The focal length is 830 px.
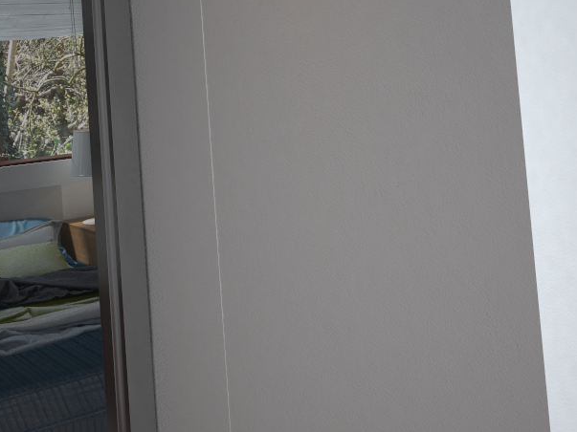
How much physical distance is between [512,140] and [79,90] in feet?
17.0

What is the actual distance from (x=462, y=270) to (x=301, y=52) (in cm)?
33

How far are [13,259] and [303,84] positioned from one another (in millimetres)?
3887

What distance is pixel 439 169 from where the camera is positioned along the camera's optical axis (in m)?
0.87

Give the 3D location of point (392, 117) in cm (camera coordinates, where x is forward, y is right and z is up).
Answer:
(91, 11, 11)

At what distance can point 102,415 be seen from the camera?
3208mm

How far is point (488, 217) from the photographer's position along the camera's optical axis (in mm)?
834

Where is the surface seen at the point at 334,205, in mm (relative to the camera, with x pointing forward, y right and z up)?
(1017, 54, 13)

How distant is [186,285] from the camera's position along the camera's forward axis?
1340 millimetres

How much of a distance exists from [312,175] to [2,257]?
389cm

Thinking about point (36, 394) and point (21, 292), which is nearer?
point (36, 394)

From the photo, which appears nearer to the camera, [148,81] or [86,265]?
[148,81]

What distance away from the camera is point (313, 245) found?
106cm

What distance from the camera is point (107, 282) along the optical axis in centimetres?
144

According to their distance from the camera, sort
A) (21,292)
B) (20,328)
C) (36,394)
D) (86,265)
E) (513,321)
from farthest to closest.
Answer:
1. (86,265)
2. (21,292)
3. (20,328)
4. (36,394)
5. (513,321)

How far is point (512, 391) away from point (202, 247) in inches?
21.9

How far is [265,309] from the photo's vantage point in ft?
3.84

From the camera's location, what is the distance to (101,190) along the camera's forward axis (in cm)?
141

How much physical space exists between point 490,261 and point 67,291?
352 centimetres

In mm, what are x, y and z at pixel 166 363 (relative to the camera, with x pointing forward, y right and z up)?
(1428, -198, -233)

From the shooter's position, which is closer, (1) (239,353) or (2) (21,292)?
(1) (239,353)

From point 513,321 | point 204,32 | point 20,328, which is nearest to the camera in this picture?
point 513,321

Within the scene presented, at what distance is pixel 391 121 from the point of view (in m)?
0.91
